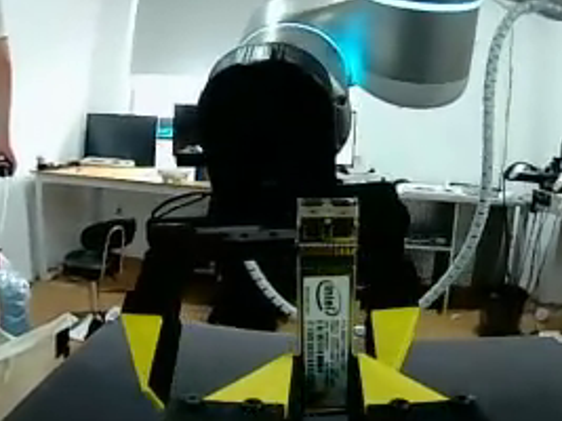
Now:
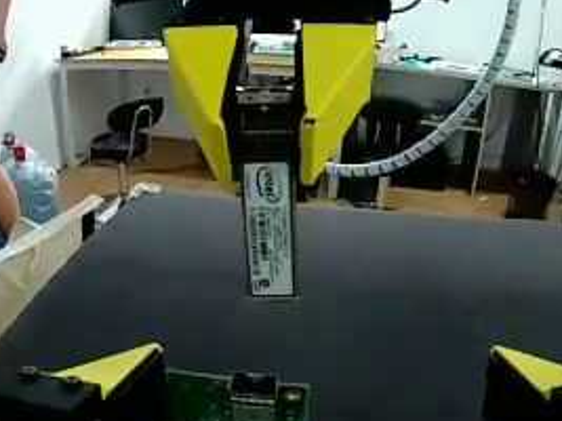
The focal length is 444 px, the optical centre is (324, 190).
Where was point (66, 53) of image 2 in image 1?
[42, 165]
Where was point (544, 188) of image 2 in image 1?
[515, 300]
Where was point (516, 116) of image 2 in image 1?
[485, 232]
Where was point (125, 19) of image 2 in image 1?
[98, 135]
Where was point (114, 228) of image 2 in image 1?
[94, 351]
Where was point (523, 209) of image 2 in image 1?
[494, 324]
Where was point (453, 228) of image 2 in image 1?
[424, 351]
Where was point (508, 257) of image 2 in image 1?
[479, 375]
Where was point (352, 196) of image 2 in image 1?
hidden
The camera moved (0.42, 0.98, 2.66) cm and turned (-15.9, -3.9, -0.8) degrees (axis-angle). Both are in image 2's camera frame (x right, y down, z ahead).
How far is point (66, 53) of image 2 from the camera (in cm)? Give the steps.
In image 1: (42, 165)
Lens distortion: too large to triangulate
Estimated depth: about 231.7 cm
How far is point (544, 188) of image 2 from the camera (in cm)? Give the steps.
In image 1: (515, 300)
Lens distortion: too large to triangulate
Estimated depth: about 213.3 cm
